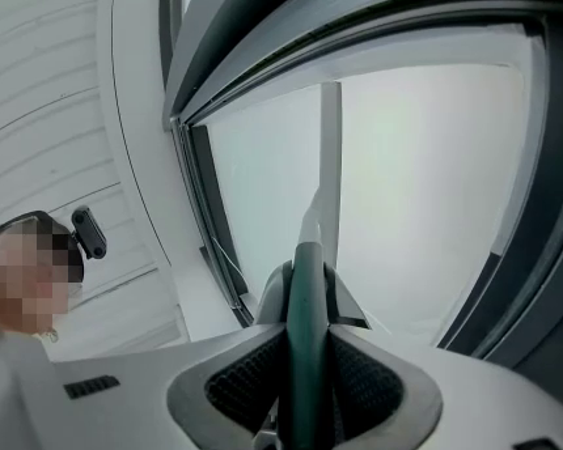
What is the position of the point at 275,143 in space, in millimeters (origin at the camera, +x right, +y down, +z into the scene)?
(-12, -141, 331)

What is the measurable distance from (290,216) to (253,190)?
0.466ft

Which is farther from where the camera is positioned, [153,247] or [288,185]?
[153,247]

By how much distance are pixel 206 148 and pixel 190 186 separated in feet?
0.451

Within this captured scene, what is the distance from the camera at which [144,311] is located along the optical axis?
167.9 cm

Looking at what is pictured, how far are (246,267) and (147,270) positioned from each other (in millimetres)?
1361

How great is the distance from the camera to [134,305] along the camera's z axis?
63.40 inches

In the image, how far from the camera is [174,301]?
1828mm

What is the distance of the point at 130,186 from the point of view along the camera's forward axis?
3.919 ft

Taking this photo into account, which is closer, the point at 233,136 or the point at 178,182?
the point at 233,136

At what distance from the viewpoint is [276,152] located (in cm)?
33.8

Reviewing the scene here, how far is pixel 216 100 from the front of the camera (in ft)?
0.973

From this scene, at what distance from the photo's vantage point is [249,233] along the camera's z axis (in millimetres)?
612

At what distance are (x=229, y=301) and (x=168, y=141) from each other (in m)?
1.054

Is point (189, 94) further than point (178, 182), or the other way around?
point (178, 182)

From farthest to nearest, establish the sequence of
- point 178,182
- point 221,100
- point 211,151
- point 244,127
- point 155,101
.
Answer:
1. point 178,182
2. point 155,101
3. point 211,151
4. point 244,127
5. point 221,100

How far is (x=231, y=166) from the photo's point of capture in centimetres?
54.4

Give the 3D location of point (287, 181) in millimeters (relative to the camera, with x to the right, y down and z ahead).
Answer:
(9, -77, 345)

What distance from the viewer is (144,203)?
4.107 ft

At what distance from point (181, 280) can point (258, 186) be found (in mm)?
1100

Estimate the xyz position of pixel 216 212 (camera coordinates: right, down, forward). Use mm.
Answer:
(-245, -47, 742)

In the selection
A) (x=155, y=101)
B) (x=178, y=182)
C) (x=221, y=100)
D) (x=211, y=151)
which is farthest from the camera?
(x=178, y=182)

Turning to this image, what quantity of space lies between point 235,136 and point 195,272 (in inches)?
43.26
